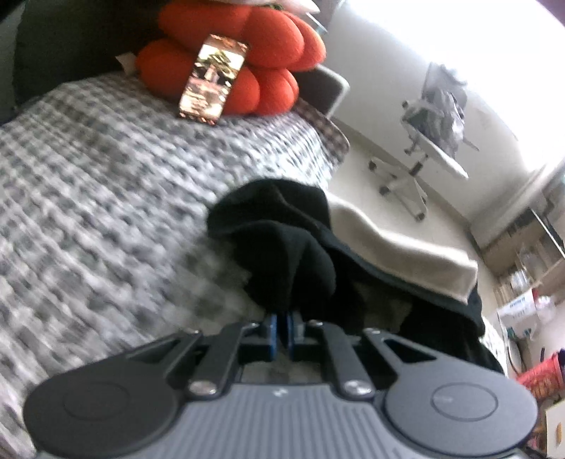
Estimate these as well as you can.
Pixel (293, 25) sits 358 millimeters from the camera.
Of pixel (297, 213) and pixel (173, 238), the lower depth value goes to pixel (297, 213).
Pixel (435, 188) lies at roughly 2058 millimeters from the camera.
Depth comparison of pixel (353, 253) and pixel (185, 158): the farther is pixel (185, 158).
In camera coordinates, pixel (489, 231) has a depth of 1820 millimeters.
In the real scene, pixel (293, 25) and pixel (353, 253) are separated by 450 millimeters, point to point.
